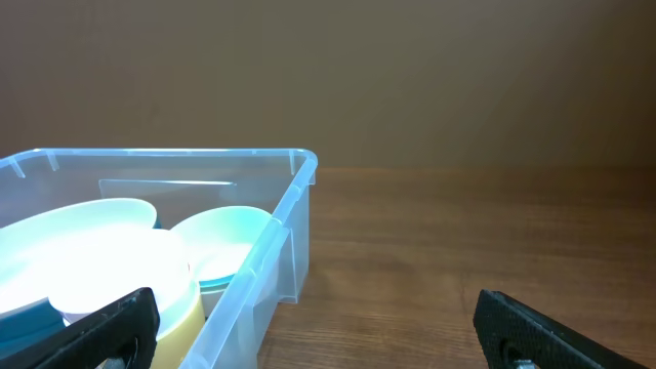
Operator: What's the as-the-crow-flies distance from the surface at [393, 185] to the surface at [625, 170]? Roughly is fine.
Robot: 39 centimetres
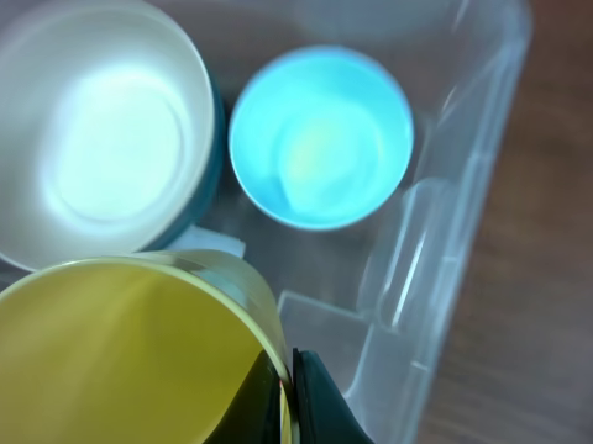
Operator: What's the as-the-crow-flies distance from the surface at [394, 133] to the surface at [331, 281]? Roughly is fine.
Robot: 12 centimetres
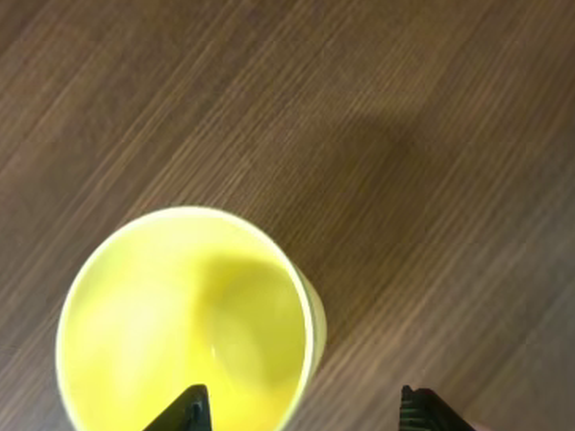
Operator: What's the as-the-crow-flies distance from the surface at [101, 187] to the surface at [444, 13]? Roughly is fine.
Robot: 18 centimetres
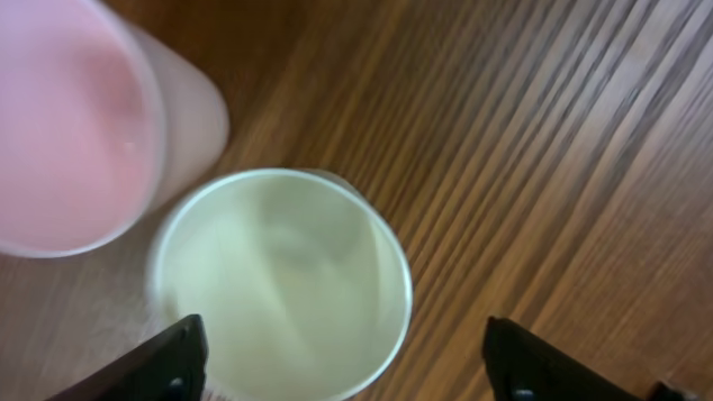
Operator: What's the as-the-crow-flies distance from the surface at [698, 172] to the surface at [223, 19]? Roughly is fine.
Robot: 24 centimetres
